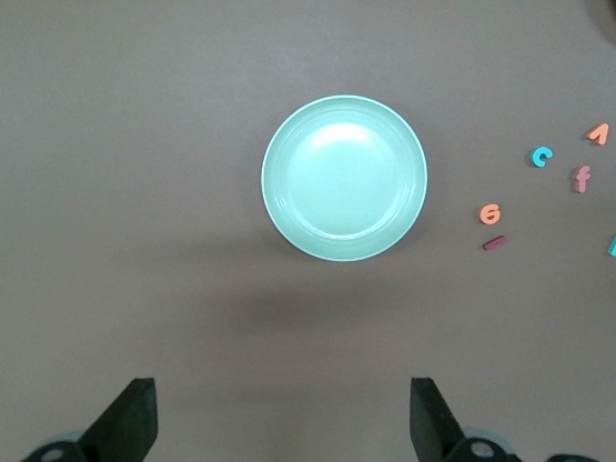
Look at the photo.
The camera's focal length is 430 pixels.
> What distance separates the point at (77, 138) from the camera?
522 mm
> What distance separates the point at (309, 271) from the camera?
559 mm
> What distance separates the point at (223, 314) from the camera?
568 mm
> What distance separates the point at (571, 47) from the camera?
512 mm
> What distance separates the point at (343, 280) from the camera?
562 mm
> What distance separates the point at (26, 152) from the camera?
524 mm
